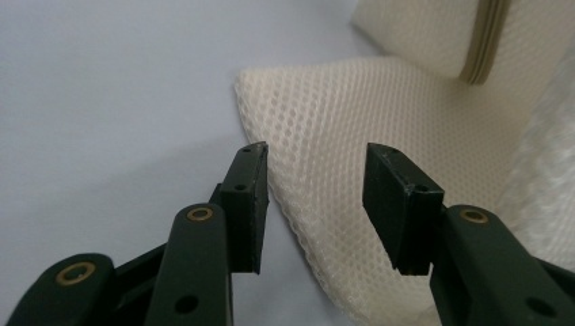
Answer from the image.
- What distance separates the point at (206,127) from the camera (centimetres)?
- ~12.1 centimetres
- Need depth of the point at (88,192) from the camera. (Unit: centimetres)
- ~9.7 centimetres
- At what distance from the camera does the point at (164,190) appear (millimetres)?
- ~106 millimetres
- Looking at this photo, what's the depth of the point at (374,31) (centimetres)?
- ~17.5 centimetres
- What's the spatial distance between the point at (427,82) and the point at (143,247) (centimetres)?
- ~17.2 centimetres
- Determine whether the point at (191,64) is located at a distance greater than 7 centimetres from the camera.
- yep
